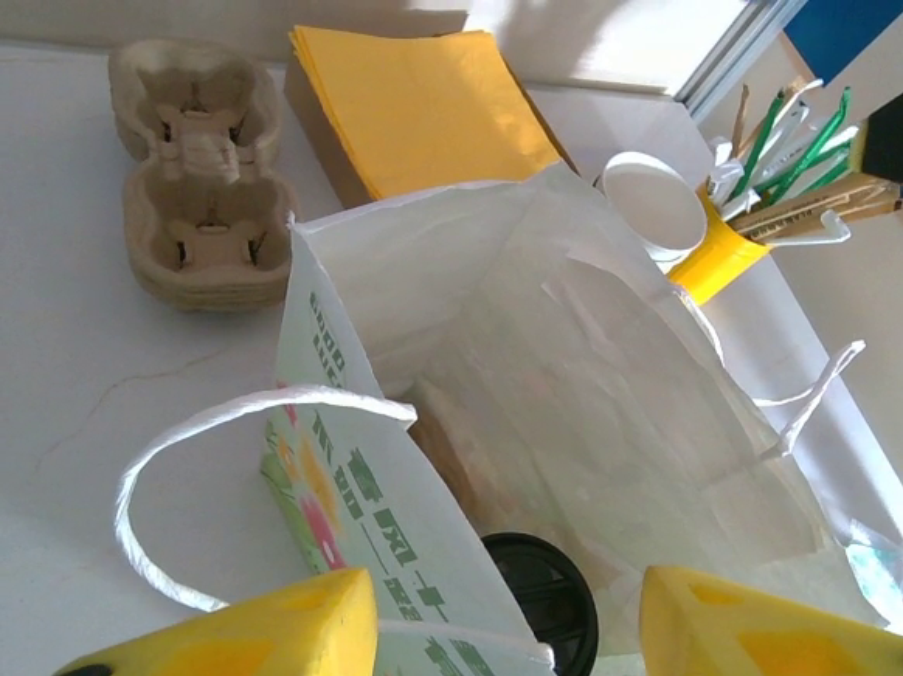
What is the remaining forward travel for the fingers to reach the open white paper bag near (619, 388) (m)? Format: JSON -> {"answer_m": 0.174}
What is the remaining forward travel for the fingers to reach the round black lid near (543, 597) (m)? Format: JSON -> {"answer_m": 0.156}
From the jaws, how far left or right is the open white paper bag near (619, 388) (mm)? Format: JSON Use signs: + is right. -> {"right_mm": 52}
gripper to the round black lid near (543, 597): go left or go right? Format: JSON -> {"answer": "right"}
